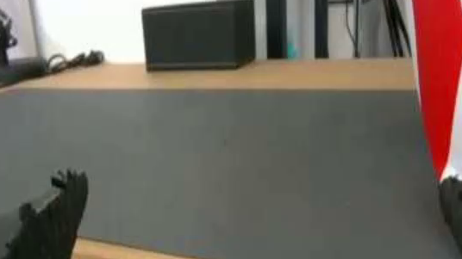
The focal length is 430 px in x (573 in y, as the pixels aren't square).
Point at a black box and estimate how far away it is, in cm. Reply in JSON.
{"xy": [196, 35], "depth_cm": 82.0}
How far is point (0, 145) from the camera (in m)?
0.517
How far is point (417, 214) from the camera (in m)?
0.291
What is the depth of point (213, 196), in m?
0.347
